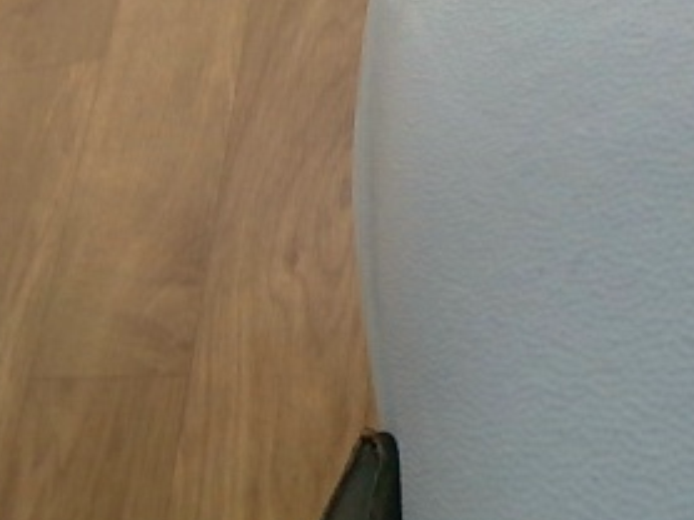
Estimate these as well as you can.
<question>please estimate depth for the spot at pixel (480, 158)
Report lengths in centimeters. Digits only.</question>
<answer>7.3</answer>
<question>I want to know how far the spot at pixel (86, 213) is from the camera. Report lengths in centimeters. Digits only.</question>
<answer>61.5</answer>
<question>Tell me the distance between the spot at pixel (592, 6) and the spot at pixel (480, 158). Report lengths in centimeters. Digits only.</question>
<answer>1.3</answer>
